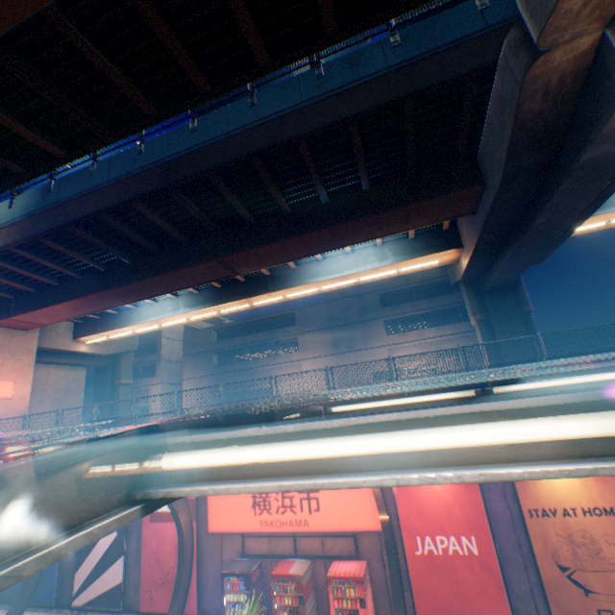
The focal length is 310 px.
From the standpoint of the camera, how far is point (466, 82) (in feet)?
29.3

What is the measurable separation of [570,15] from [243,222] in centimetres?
1167

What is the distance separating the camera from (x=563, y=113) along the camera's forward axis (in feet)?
26.7

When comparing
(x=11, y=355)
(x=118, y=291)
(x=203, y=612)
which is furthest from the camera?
(x=11, y=355)

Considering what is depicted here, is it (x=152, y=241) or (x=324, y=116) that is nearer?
(x=324, y=116)

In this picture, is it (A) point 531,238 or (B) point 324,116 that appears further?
(A) point 531,238

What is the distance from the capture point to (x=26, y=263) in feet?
51.4

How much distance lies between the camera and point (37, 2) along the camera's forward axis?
16.6 ft

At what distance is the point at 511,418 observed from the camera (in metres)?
1.20

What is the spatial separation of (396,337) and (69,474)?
32.0 metres

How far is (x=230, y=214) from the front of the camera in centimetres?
1365

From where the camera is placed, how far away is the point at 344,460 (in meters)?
1.35

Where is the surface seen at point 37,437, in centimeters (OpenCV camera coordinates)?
(-585, 283, 667)

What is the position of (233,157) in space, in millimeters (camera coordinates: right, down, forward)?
(-2596, -5242, 10719)

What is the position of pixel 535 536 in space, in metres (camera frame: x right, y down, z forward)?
(6.56, 6.59, 8.84)

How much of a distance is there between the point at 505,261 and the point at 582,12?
10.4 metres

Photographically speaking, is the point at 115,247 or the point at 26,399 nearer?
the point at 115,247

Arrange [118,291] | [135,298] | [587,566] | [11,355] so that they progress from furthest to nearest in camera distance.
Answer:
[11,355] > [135,298] > [118,291] > [587,566]

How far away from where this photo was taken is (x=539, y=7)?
6262 mm

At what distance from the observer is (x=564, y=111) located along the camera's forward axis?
319 inches

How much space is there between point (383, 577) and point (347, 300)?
86.0 feet

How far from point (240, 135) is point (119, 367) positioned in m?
24.9

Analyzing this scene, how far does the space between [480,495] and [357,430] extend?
10925mm
